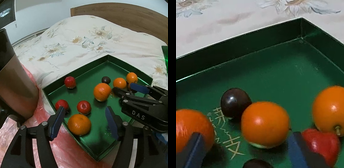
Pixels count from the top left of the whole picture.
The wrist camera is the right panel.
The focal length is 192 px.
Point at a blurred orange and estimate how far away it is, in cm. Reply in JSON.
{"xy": [265, 124], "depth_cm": 12.9}
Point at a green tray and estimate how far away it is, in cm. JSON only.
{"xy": [314, 36], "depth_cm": 23.6}
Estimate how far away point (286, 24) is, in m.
0.250
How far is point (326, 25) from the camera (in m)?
0.266
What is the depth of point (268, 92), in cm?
19.9
